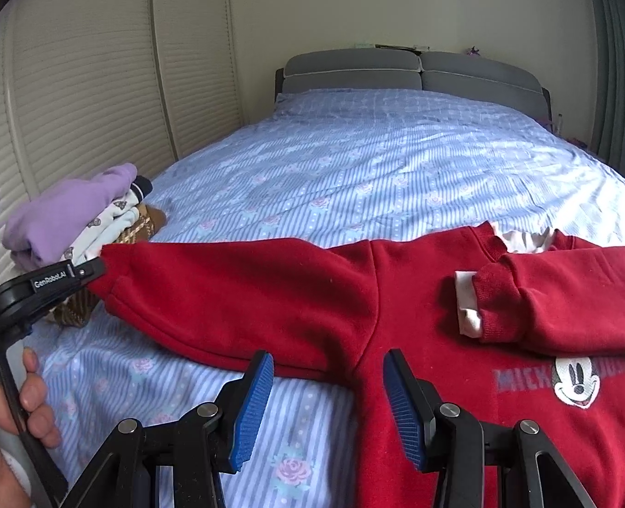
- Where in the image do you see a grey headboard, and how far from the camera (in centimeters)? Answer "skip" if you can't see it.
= column 411, row 71, 143 cm
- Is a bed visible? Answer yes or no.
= yes
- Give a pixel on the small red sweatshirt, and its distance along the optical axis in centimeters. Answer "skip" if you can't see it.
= column 416, row 293, 23 cm
